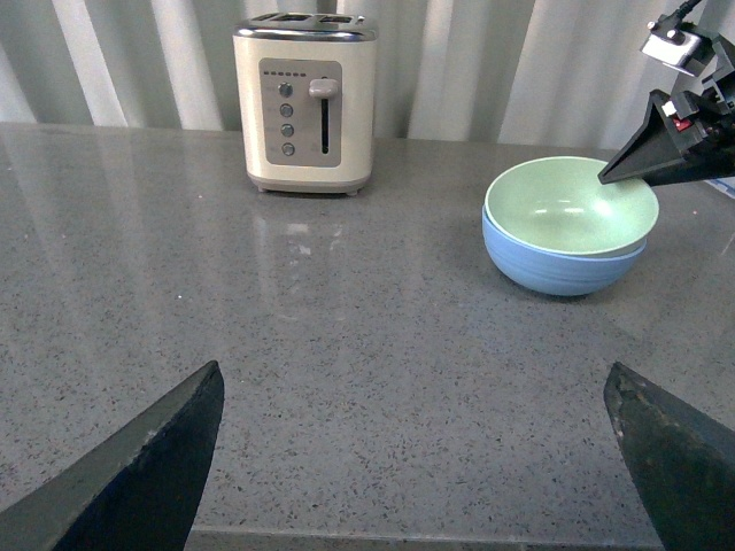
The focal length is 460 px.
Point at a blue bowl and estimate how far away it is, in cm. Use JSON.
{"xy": [547, 272], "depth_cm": 35.3}
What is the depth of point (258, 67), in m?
0.46
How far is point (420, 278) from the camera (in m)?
0.41
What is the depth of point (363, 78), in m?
0.47
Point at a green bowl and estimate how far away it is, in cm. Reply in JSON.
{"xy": [549, 203], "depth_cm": 43.9}
